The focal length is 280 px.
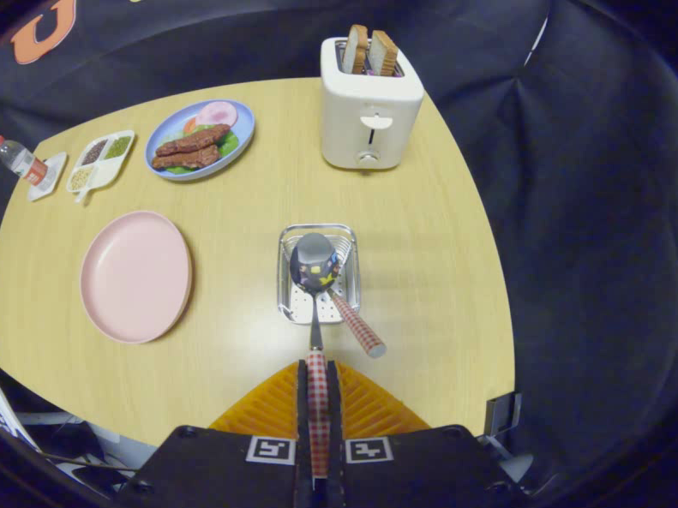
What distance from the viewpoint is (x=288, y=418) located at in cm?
8.4

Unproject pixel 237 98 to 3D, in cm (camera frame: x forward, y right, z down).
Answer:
(46.6, -21.2, -37.6)

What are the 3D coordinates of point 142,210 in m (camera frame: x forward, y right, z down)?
(0.364, -0.321, -0.080)

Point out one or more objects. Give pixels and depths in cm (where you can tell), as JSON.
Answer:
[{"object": "bare pink plate", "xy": [135, 277], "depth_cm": 32.1}, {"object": "fork", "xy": [355, 320]}, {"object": "table", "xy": [439, 274], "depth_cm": 37.2}, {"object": "wire cutlery holder", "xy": [285, 287]}]

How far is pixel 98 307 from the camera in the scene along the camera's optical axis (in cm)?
28.5

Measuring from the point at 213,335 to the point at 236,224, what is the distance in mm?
179

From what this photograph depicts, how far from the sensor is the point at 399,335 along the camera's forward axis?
0.336 meters

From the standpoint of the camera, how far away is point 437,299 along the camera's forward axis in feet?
1.173

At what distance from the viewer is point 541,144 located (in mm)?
527

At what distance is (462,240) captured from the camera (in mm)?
394

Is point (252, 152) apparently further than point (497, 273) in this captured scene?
Yes

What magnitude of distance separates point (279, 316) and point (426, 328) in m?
0.191

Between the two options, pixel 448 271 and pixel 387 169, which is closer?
pixel 448 271

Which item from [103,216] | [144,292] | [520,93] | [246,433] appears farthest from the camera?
[520,93]

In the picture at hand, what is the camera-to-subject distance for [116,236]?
329 mm

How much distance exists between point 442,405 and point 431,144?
497 mm

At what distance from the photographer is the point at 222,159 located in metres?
0.372

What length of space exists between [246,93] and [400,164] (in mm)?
376
